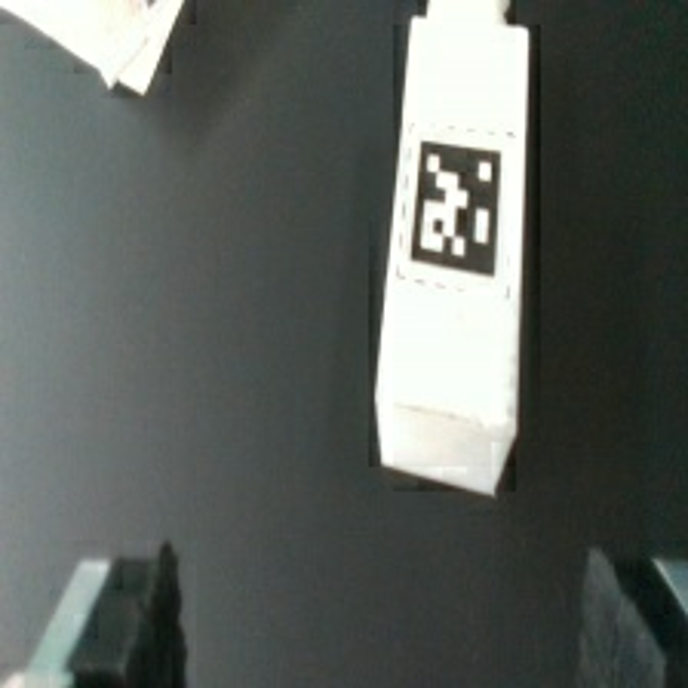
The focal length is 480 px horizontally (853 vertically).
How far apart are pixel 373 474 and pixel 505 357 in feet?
0.144

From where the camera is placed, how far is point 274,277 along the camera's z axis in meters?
0.154

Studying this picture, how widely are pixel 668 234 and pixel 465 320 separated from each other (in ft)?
0.251

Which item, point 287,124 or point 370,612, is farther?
point 287,124

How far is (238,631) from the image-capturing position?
13.0 centimetres

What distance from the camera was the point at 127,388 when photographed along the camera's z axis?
0.150 metres

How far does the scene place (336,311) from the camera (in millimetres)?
149

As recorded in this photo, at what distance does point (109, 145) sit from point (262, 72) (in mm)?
56

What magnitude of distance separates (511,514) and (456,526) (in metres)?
0.015

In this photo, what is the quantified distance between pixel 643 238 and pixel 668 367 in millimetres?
23

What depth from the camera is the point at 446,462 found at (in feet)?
0.406

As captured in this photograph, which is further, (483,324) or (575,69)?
(575,69)

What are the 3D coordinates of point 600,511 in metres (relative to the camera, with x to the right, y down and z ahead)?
(0.066, 0.025, 0.128)

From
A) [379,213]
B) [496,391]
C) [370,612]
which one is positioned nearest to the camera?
[496,391]

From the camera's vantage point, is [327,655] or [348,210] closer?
[327,655]

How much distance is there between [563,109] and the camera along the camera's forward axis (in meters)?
0.157

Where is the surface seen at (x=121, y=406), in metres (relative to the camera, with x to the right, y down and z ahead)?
(-0.069, 0.012, 0.149)

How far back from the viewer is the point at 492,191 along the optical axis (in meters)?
0.119

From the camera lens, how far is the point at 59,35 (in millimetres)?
187

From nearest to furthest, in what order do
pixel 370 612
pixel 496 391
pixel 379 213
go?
pixel 496 391, pixel 370 612, pixel 379 213

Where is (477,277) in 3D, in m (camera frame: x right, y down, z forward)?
(0.030, -0.008, 0.114)

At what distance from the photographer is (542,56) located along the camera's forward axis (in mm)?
163

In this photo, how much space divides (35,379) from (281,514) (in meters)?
0.084
